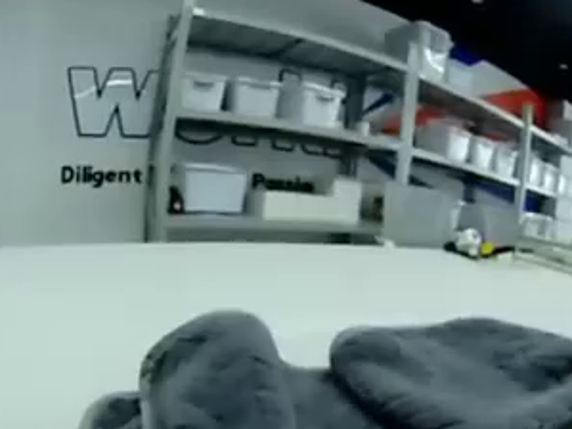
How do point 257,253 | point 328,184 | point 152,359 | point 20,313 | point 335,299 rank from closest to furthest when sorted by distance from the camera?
point 152,359, point 20,313, point 335,299, point 257,253, point 328,184

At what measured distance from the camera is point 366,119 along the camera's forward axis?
3174 mm

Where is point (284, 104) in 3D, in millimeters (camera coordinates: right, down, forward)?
(-18, -668, 2402)

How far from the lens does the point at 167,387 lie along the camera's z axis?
0.697 ft

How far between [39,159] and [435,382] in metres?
2.551

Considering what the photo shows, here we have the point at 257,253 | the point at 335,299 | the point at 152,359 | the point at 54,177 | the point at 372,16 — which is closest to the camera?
the point at 152,359

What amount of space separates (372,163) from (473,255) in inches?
81.61

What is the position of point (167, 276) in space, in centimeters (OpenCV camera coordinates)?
(-18.8, 9.3, 61.9)

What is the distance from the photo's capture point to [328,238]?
3099 mm

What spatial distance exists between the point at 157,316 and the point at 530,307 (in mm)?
607

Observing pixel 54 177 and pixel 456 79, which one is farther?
pixel 456 79

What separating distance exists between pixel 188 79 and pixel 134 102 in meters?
0.531

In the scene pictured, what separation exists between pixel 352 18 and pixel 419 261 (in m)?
2.782

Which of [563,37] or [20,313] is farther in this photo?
[563,37]

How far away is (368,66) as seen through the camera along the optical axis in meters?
2.650

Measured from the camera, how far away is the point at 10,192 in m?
2.065

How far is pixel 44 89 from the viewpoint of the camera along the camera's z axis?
6.946 feet

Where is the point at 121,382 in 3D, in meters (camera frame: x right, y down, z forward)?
(-0.130, 0.123, 0.276)

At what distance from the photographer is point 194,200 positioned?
2.276 meters

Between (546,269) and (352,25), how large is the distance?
104.18 inches

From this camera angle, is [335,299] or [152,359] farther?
[335,299]

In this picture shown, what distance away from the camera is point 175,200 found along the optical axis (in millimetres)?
2299

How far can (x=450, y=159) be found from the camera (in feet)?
9.434
